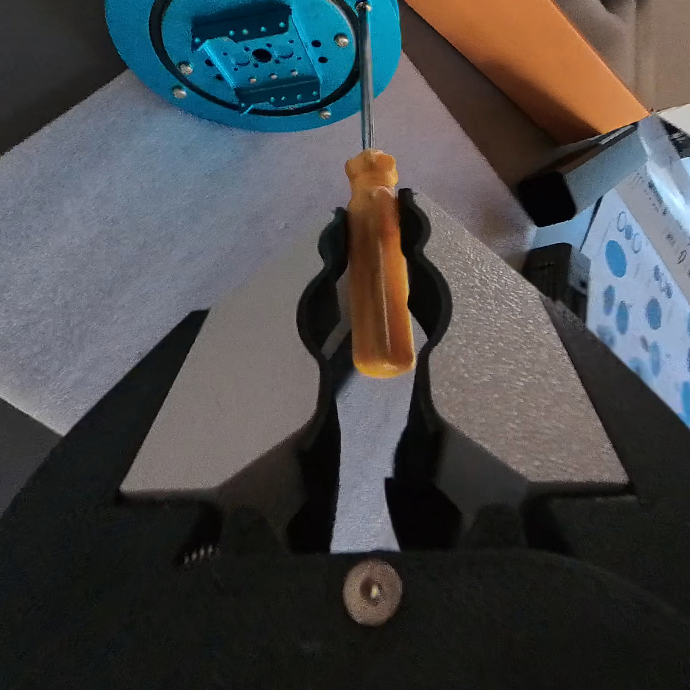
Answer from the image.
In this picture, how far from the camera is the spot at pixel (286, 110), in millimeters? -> 224 millimeters from the camera.
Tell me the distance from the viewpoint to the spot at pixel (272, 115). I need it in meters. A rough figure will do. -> 0.23 meters.
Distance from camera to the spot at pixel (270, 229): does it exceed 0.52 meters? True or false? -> False
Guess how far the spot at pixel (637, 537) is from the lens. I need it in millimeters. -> The depth is 62 millimeters.
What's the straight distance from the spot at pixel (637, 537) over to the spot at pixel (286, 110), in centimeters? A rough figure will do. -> Approximately 22 centimeters.
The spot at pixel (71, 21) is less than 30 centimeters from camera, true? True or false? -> True
